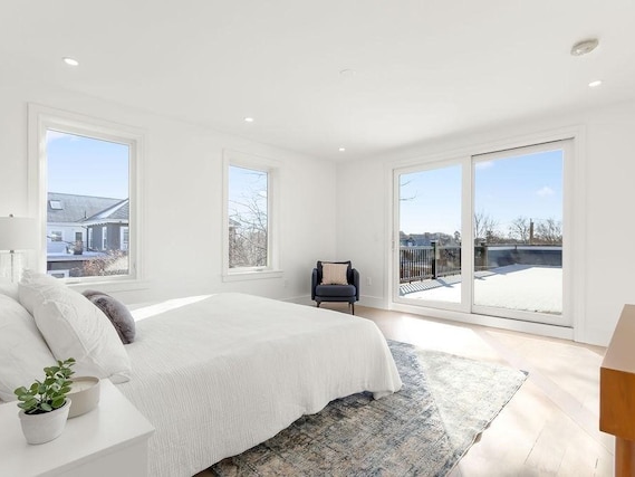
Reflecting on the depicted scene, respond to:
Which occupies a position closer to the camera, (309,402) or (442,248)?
(309,402)

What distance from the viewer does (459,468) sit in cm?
168

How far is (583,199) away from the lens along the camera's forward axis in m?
3.73

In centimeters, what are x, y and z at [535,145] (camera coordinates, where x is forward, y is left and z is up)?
(416, -261, 111)

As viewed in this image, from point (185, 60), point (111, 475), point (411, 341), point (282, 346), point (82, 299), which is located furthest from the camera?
point (411, 341)

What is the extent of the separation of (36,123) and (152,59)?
1365 mm

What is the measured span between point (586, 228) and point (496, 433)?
112 inches

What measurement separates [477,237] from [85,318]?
14.7 ft

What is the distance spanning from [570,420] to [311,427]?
1.58 m

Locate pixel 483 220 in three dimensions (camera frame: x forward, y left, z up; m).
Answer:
(4.63, -2.21, 0.24)

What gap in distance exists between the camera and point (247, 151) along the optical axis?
4860 millimetres

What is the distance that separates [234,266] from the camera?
16.2ft

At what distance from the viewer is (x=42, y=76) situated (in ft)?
9.98

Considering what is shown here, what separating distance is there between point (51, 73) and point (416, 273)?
4.89 m

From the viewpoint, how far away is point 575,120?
12.4ft

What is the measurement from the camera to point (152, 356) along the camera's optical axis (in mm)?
1664

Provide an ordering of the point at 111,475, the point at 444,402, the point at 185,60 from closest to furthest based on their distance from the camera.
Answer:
the point at 111,475, the point at 444,402, the point at 185,60

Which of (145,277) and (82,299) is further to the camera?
(145,277)

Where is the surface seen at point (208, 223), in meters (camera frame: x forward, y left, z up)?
(4.41, 1.38, 0.18)

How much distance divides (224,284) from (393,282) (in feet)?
8.49

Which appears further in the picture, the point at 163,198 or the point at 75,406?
the point at 163,198

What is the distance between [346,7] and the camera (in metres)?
2.12

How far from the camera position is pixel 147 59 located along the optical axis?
2745mm
